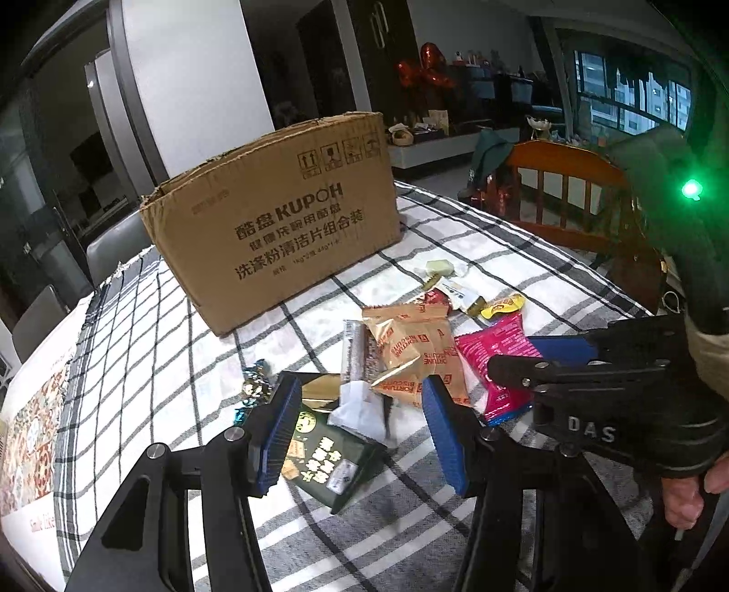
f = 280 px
Q1. What is the direct line distance between the surface at (238, 395) and the surface at (301, 500)? Reply in plain English.
A1. The estimated distance from the surface at (301, 500) to the surface at (238, 395) is 4 in.

Q2. What is the direct line distance between the dark green packet at (328, 456) and the surface at (280, 411)? Reply in plain English.
A2. The estimated distance from the surface at (280, 411) to the dark green packet at (328, 456) is 3 in.

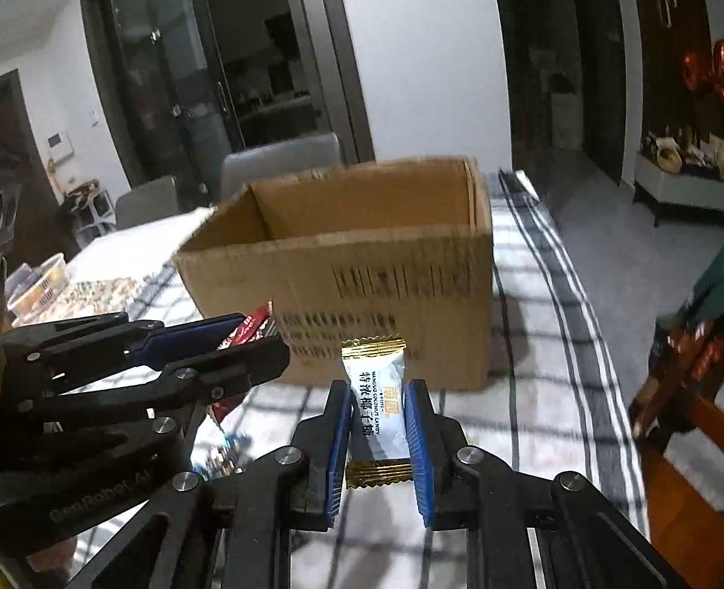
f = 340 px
Q3. What is the direct line distance between the surface at (108, 226) and the cardboard box at (373, 271)? Reply in plain English.
A3. The estimated distance from the cardboard box at (373, 271) to the surface at (108, 226) is 94 in.

Q4. What is the direct line distance between the surface at (605, 474) and the surface at (134, 274)? Reply in plain English.
A4. The estimated distance from the surface at (134, 274) to the surface at (605, 474) is 33 in.

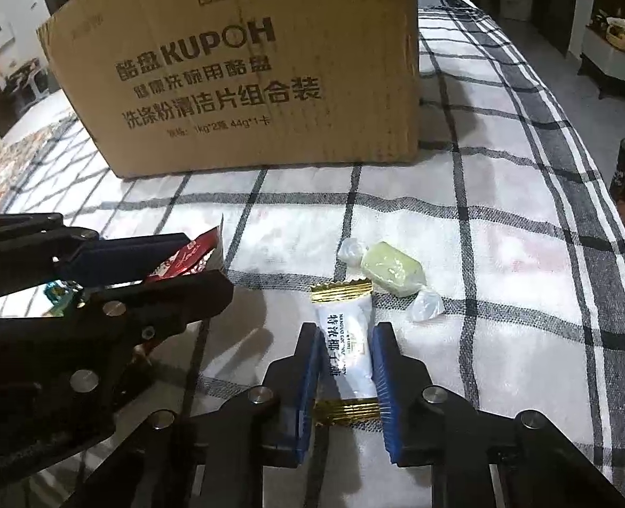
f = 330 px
Q5. What is the direct line distance between the pale green wrapped candy at (392, 271) and the large cardboard box at (256, 52)? Reply in plain English.
A5. The estimated distance from the large cardboard box at (256, 52) to the pale green wrapped candy at (392, 271) is 5 in.

Q6. What is the direct line distance between the surface at (544, 181) and the surface at (139, 134)? Reply in plain English.
A6. The estimated distance from the surface at (139, 134) to the surface at (544, 181) is 10 in.

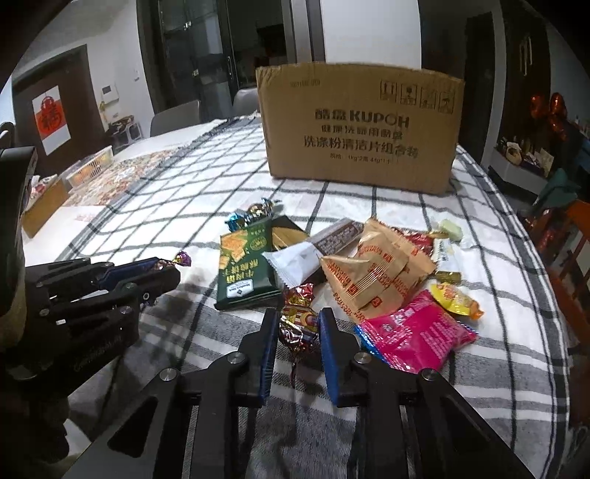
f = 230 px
Q7. What is the direct line distance between the cardboard box at (360, 128) and the white packet at (295, 261)? Reply in plain English.
A7. The estimated distance from the white packet at (295, 261) to the cardboard box at (360, 128) is 7 in.

Q8. What is the direct line distance between the red-and-gold wrapped candy at (299, 321) and the yellow packet at (455, 299)? Reply in plain English.
A8. The estimated distance from the yellow packet at (455, 299) to the red-and-gold wrapped candy at (299, 321) is 4 in.

